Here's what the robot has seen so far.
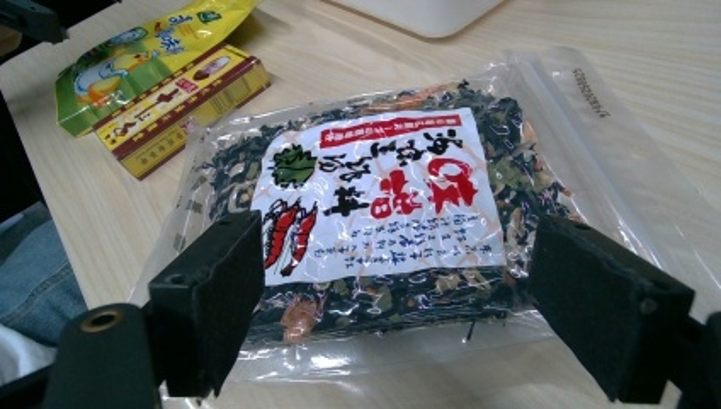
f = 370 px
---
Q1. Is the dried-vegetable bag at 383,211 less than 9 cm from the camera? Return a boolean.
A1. False

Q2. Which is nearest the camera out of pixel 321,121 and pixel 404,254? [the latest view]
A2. pixel 404,254

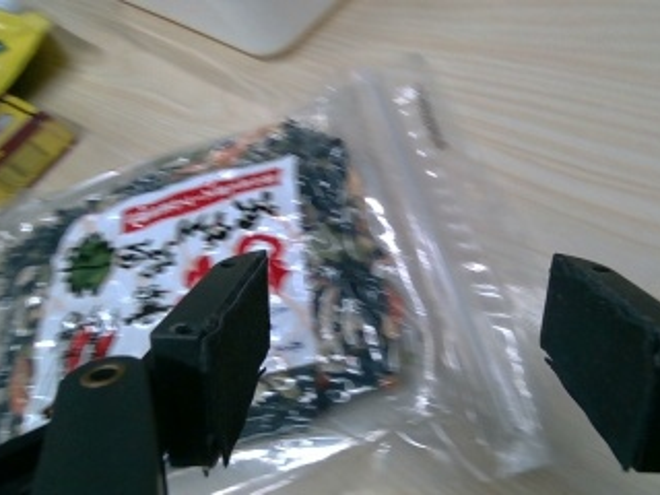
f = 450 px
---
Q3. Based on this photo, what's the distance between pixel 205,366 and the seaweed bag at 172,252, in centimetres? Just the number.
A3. 13.5

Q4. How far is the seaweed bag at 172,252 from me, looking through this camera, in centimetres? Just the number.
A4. 19.3

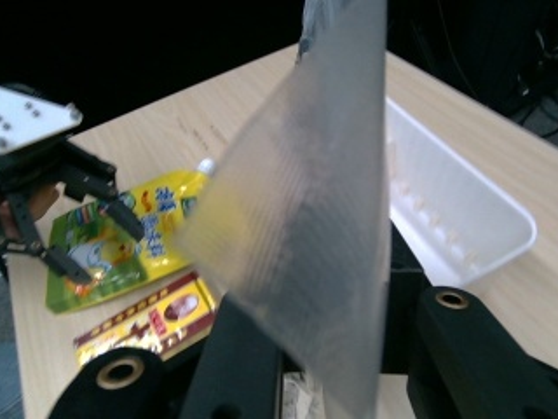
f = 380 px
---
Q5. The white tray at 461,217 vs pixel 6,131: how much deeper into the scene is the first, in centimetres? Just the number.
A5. 8.1

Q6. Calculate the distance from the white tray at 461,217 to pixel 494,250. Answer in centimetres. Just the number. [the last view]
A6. 4.2

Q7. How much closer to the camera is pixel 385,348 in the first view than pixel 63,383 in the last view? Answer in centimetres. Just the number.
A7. 19.0

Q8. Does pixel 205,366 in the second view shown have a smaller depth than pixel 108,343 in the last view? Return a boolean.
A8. True

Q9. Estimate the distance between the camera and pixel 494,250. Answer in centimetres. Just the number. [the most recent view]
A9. 31.8

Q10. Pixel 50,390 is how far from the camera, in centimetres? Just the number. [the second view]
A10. 18.2

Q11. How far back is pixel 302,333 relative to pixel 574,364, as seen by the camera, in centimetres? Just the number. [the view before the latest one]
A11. 7.4

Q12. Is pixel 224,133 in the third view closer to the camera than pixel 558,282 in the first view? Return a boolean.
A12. False

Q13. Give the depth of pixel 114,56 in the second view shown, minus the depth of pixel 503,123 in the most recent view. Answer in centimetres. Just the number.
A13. -14.5

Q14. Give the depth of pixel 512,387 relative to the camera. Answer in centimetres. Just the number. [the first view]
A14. 13.0

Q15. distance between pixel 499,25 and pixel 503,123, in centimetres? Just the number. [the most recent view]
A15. 96.2

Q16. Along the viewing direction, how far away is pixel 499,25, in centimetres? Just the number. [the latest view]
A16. 118.7

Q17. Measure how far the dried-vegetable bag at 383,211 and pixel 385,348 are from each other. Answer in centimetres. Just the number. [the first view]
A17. 5.8

